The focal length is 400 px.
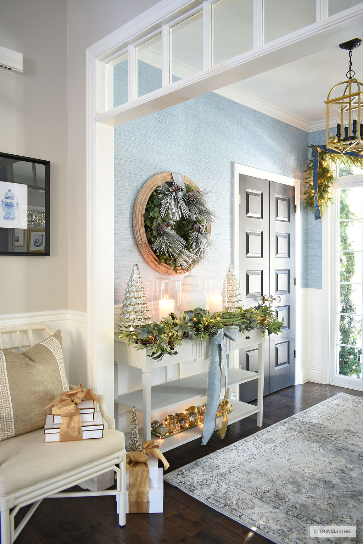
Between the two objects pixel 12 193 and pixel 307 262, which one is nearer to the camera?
pixel 12 193

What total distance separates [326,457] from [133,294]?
1.70 m

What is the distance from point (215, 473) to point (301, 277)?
275 centimetres

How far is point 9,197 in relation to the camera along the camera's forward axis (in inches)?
87.4

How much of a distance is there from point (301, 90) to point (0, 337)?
3.32 m

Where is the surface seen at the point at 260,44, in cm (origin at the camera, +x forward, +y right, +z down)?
(147, 29, -83)

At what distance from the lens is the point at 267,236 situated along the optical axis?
415 centimetres

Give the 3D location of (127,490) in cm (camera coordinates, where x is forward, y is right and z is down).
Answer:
(206, -28, 112)

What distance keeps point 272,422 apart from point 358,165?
278cm

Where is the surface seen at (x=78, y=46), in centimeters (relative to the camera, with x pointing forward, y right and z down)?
(241, -61, -134)

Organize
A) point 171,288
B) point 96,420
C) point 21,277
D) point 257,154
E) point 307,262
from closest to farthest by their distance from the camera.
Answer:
point 96,420
point 21,277
point 171,288
point 257,154
point 307,262

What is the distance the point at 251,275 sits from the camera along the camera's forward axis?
395 cm

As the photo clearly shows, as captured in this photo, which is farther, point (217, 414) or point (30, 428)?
point (217, 414)

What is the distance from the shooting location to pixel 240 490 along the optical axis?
89.4 inches

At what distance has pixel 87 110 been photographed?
2.33 m

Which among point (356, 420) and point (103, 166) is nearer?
point (103, 166)

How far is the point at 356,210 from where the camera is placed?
14.4 ft

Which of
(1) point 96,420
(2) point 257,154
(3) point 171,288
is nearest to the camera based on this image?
(1) point 96,420

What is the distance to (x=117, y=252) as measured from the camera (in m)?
2.78

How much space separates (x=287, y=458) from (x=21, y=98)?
2.77 m

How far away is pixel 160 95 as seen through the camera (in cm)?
187

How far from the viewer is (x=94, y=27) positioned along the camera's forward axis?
228 centimetres

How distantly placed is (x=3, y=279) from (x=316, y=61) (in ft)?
9.32
